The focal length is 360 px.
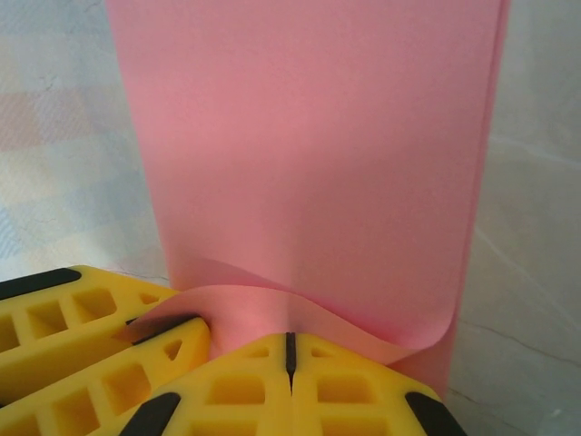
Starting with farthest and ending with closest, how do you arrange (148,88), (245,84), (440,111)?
(148,88), (245,84), (440,111)

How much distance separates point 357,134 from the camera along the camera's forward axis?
6.3 centimetres

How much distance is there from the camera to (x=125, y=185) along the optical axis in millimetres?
126

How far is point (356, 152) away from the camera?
0.06m

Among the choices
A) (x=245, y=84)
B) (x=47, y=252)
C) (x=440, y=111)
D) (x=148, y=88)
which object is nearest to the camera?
(x=440, y=111)

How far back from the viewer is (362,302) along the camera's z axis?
7.6 cm

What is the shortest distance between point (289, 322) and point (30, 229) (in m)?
0.22

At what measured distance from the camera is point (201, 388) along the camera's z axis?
2.57 inches

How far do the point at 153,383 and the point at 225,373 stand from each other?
0.087 ft

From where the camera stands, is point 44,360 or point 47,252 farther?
point 47,252

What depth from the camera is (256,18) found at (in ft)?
0.22

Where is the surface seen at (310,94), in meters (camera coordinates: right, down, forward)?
(0.005, -0.023, 0.066)

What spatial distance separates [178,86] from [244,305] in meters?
0.06

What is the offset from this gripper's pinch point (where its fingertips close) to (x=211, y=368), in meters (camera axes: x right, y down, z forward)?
(-0.017, -0.005, -0.020)

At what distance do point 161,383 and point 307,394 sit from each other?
0.138ft

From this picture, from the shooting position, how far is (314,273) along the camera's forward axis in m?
0.08

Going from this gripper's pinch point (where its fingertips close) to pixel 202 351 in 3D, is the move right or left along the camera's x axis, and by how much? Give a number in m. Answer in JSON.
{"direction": "left", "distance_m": 0.026}

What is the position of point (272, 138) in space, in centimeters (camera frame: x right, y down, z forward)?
(-0.3, -1.7, 7.6)

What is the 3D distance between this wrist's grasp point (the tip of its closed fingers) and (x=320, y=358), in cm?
1.8

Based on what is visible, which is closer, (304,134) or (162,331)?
(304,134)

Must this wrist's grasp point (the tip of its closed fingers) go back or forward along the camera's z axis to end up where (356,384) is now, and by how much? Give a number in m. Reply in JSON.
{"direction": "back", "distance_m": 0.022}

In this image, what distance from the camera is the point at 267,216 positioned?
0.09 m

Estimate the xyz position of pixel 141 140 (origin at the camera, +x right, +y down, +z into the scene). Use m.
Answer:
(-0.045, -0.024, 0.110)

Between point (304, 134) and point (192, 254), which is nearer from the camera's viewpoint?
point (304, 134)

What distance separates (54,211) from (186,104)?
14.0 cm

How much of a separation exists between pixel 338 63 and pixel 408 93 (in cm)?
1.4

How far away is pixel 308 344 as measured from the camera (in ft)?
0.27
